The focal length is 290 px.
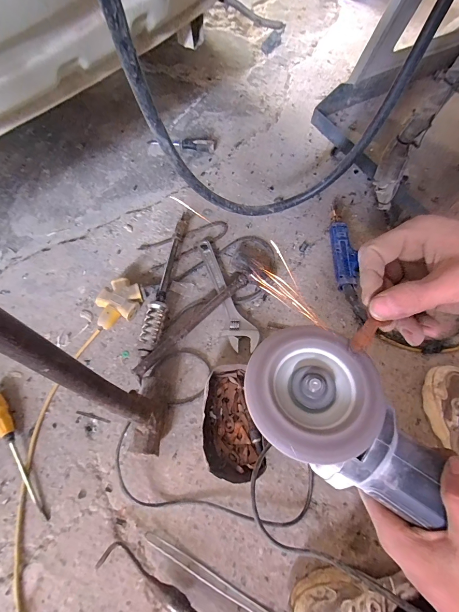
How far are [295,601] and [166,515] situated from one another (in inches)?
9.13

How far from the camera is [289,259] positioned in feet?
2.341

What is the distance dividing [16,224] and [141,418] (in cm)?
63.3

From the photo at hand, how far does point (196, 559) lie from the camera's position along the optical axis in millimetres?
480

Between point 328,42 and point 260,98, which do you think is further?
point 328,42

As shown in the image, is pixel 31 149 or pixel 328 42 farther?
pixel 328 42

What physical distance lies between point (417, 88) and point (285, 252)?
66.8cm

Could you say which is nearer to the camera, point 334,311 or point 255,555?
point 255,555

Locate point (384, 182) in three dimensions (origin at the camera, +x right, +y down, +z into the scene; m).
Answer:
(0.334, -0.266, 0.634)

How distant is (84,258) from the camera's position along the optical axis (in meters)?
0.718

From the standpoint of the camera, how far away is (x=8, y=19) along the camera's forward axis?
0.253m

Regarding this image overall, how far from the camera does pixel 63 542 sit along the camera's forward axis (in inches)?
19.40

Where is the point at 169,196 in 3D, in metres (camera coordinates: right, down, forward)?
(-0.163, -0.299, 0.803)

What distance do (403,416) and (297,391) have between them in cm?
49.9

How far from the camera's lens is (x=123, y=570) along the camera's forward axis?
0.479 meters

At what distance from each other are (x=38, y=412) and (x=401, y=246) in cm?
67.2

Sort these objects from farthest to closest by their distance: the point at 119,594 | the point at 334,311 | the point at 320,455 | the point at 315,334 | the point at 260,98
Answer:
the point at 260,98 → the point at 334,311 → the point at 119,594 → the point at 315,334 → the point at 320,455

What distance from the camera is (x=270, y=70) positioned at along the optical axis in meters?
1.021

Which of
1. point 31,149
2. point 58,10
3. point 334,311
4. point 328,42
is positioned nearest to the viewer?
point 58,10

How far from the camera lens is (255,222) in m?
0.765

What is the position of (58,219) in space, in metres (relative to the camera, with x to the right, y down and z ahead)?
(-0.448, -0.226, 0.772)

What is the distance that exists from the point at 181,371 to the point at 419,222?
0.496m

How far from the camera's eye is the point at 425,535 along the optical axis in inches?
7.68
